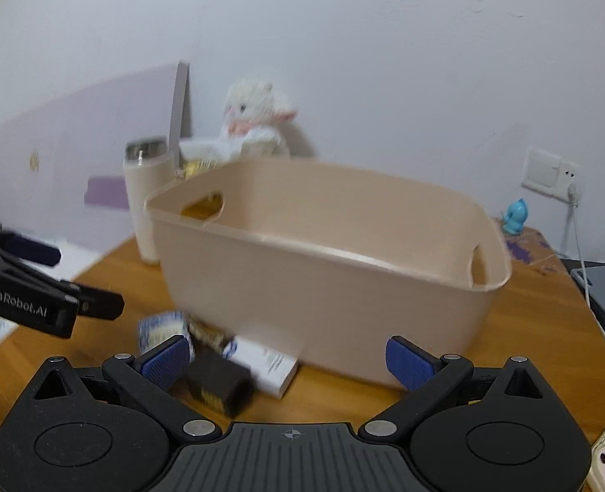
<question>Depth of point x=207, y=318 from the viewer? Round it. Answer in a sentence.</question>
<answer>The camera is separated from point x=207, y=318 by 26 cm.</answer>
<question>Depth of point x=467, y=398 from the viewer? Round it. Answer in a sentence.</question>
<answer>The camera is separated from point x=467, y=398 by 8 cm.</answer>
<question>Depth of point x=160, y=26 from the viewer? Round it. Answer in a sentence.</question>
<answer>The camera is separated from point x=160, y=26 by 58 cm.</answer>
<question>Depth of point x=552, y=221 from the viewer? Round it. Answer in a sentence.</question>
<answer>The camera is separated from point x=552, y=221 by 53 cm.</answer>
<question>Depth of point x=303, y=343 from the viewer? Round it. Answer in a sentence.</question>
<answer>The camera is separated from point x=303, y=343 by 22 cm.</answer>
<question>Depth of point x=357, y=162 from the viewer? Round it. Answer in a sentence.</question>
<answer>The camera is separated from point x=357, y=162 by 63 cm.</answer>
